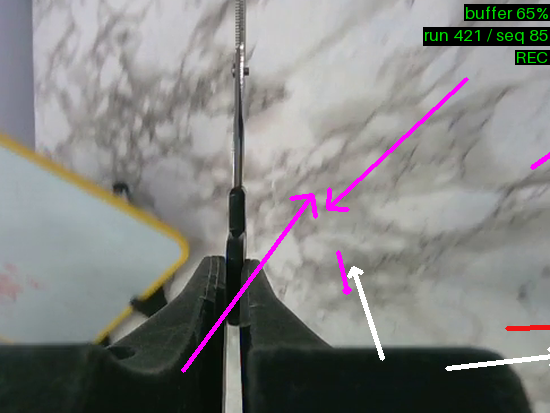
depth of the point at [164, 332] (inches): 3
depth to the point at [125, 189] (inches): 20
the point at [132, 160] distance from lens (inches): 19
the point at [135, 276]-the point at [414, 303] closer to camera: point at [414, 303]
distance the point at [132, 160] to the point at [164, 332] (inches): 17
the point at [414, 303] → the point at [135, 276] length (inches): 10
